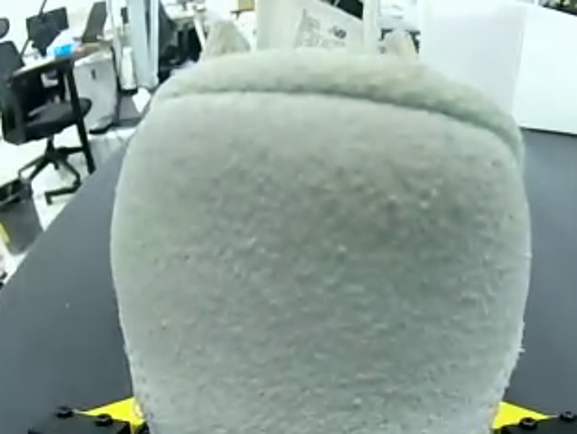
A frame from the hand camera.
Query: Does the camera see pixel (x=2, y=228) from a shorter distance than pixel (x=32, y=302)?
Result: no
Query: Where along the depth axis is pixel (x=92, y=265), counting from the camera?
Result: Somewhere near 0.204m.
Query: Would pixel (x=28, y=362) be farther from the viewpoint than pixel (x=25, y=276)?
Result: no
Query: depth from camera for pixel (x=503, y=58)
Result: 0.366m or so.
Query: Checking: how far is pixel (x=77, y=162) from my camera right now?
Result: Somewhere near 2.114m.
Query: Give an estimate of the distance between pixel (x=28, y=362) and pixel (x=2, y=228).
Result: It's about 1.714m.
